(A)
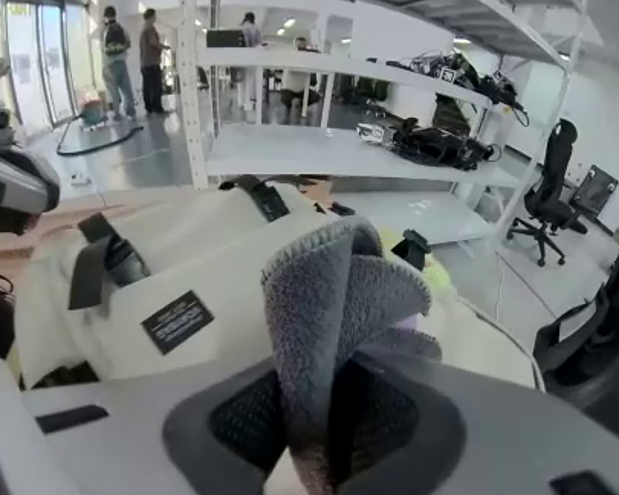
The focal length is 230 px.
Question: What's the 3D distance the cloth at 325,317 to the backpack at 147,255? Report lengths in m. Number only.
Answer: 0.20

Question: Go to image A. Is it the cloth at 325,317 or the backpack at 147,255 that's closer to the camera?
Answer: cloth

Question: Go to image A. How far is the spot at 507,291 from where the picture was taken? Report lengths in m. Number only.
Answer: 1.26

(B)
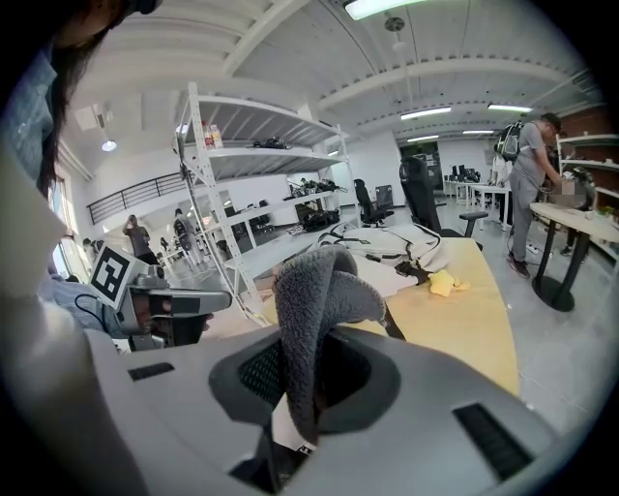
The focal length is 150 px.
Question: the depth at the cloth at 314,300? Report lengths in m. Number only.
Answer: 0.08

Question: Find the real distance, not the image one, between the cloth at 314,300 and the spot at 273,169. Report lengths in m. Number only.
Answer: 1.84

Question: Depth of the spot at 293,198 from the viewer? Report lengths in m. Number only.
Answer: 1.58

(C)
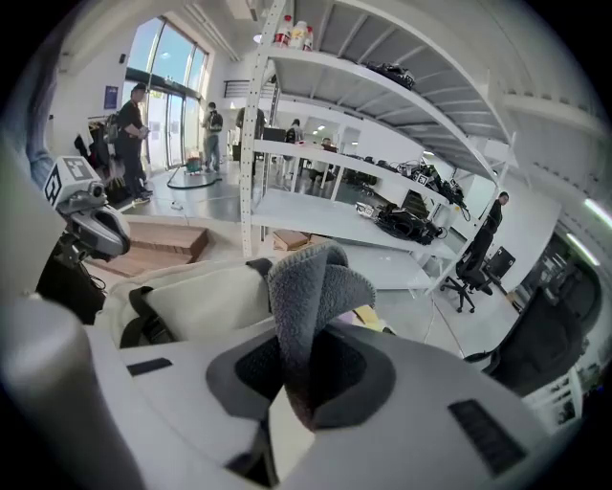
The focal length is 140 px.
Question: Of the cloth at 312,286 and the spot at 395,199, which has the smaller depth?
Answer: cloth at 312,286

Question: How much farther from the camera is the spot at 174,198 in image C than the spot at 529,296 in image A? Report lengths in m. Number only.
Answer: 0.35

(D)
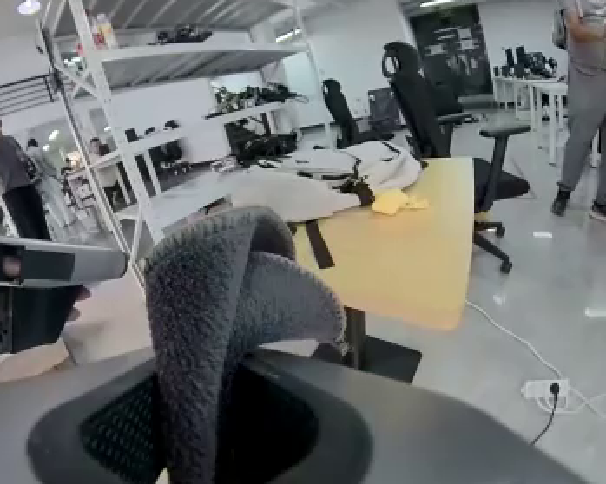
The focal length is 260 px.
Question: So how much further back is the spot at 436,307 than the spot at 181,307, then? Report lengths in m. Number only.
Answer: 0.26

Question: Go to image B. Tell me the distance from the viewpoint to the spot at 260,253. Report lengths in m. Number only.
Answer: 1.28

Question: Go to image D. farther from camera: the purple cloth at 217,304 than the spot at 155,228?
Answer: No.

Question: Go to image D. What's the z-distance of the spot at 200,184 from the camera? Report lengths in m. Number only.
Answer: 1.58

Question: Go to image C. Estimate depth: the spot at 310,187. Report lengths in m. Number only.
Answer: 3.29

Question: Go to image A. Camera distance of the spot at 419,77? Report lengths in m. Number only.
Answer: 0.68

